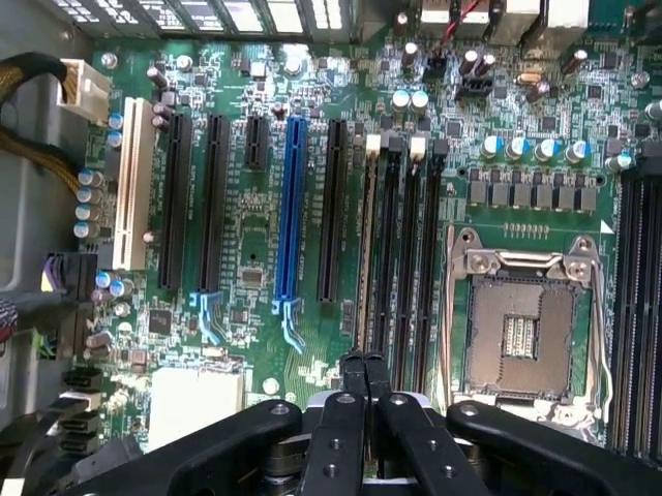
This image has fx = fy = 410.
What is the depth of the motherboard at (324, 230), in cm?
20.5
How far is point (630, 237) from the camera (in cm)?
19.3
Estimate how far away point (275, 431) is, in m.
0.10
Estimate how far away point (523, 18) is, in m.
0.18
